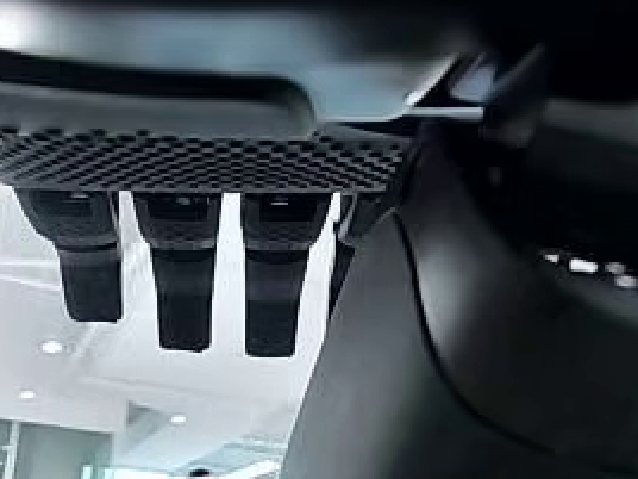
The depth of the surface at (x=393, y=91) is 6.6 cm.
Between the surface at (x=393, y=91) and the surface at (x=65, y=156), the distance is 4.2 cm.
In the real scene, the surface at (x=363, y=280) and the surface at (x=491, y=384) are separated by 1.7 cm, point to point.
